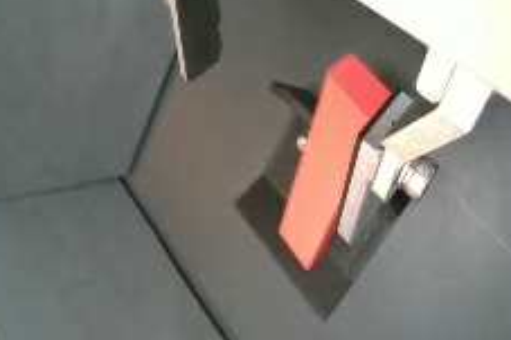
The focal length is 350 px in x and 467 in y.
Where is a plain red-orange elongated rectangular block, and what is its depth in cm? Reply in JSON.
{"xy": [352, 97], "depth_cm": 20.5}
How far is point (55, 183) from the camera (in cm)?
46.5
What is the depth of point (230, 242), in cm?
39.9
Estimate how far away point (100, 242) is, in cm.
44.7
